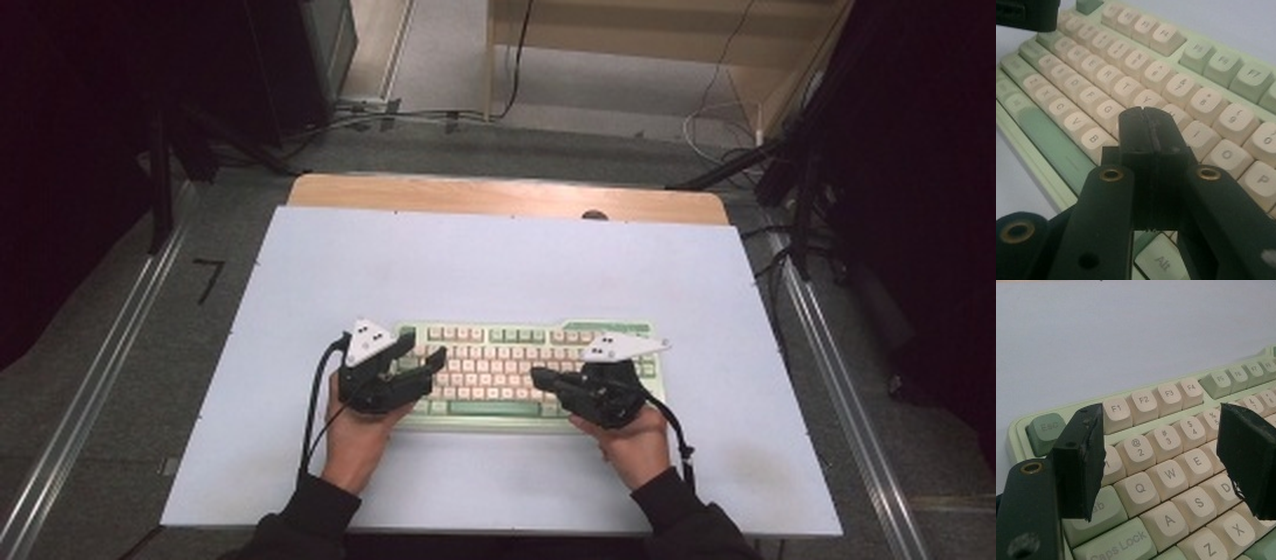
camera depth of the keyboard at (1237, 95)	15.9 centimetres
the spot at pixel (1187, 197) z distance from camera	7.7 centimetres
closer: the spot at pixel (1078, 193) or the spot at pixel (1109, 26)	the spot at pixel (1078, 193)
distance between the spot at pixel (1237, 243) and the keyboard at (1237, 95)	12.0 centimetres
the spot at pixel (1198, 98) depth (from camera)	15.5 centimetres
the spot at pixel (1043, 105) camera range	18.3 centimetres
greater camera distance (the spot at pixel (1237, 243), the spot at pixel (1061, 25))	the spot at pixel (1061, 25)
